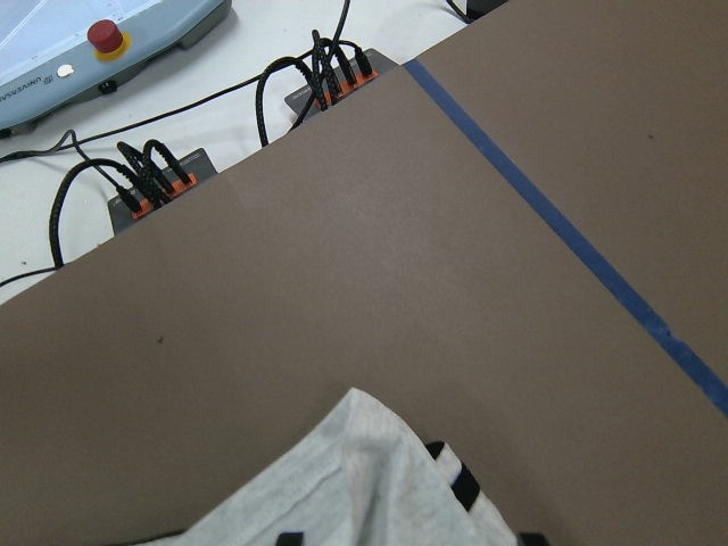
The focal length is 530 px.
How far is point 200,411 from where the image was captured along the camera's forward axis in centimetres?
26.9

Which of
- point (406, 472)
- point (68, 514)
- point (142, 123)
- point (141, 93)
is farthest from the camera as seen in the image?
point (141, 93)

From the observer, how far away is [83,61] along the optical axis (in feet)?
1.616

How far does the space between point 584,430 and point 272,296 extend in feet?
0.557

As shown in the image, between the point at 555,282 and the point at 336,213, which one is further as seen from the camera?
the point at 336,213

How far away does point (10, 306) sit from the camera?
311 mm

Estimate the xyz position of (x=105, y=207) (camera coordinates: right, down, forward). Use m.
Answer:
(-0.226, -0.055, 0.456)

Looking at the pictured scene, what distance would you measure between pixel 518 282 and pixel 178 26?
41.4cm

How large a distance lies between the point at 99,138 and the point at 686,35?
0.479 metres

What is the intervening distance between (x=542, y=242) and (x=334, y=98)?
0.632 feet

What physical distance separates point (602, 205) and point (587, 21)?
137 millimetres

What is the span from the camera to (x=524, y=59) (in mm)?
332

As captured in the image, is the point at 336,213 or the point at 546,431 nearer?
the point at 546,431

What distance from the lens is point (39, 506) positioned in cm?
26.1

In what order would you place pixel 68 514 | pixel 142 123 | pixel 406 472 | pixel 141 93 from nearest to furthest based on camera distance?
1. pixel 406 472
2. pixel 68 514
3. pixel 142 123
4. pixel 141 93

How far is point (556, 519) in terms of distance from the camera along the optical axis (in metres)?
0.227

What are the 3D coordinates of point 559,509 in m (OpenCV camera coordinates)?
(0.084, 0.103, 0.228)

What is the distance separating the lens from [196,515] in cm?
24.9

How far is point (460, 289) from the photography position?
276mm

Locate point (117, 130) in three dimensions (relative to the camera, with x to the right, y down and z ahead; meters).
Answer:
(-0.226, -0.129, 0.479)

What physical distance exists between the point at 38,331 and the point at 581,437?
29.6 cm

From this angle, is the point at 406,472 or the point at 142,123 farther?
the point at 142,123

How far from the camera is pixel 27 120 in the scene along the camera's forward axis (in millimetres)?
490
